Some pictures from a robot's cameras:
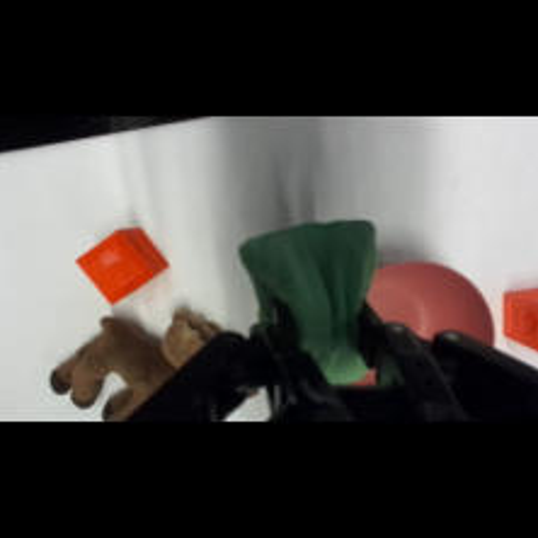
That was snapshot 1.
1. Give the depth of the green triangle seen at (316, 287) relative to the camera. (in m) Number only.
0.141
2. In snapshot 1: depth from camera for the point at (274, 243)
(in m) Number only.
0.152
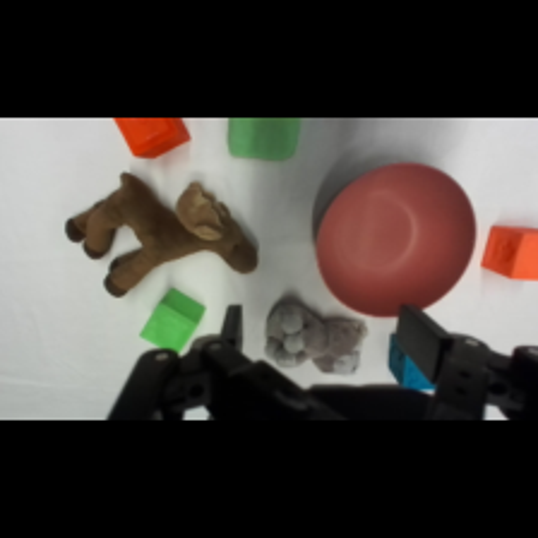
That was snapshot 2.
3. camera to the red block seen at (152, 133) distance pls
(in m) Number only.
0.303
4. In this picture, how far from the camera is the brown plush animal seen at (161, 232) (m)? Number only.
0.334
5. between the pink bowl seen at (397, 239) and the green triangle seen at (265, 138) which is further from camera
pink bowl
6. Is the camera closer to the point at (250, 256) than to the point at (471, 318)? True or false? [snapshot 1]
True
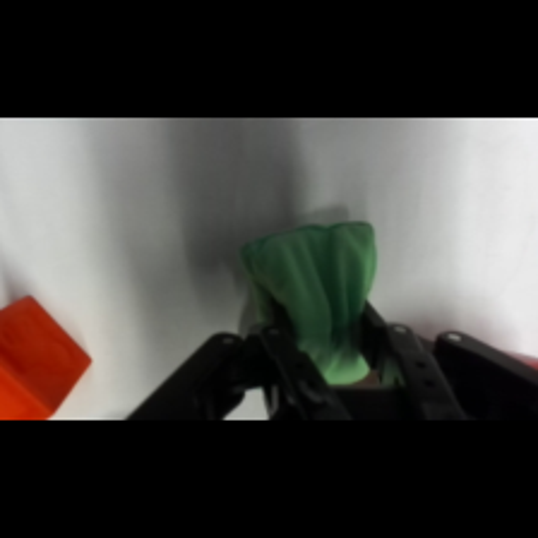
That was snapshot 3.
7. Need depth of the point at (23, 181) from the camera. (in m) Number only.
0.156
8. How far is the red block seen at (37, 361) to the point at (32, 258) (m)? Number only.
0.058
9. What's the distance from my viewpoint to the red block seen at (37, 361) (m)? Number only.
0.149
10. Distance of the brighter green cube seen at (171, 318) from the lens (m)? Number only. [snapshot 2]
0.372
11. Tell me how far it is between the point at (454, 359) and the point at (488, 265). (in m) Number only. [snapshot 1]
0.305
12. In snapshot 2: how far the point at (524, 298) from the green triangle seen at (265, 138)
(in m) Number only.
0.416
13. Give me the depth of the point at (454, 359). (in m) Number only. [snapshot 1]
0.110
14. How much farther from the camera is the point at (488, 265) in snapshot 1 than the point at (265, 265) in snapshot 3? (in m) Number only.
0.198
